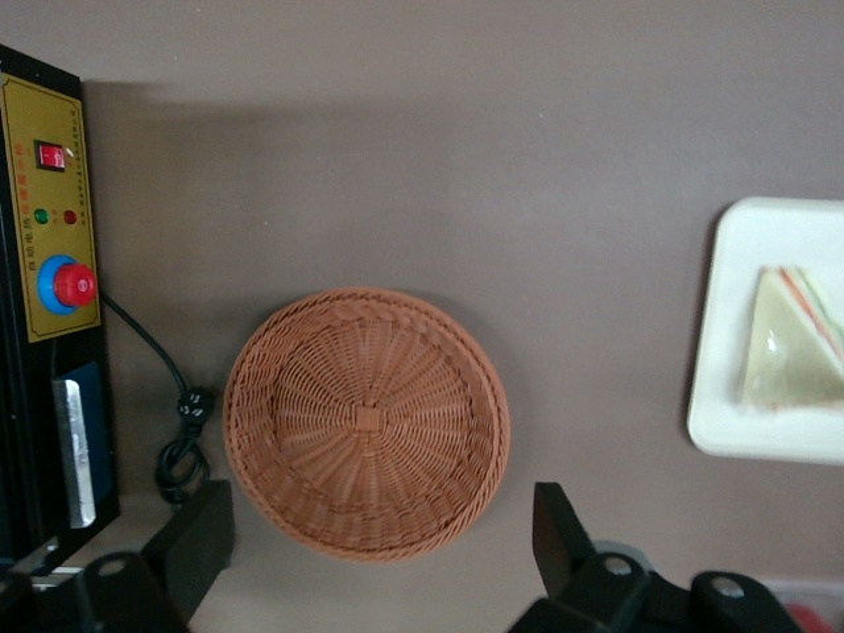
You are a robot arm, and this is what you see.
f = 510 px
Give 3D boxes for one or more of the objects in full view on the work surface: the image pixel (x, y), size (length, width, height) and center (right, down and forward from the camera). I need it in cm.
brown wicker basket: [364, 423]; [28.3, 28.2, 5.7]; [-5.9, 11.2, 53.8] cm

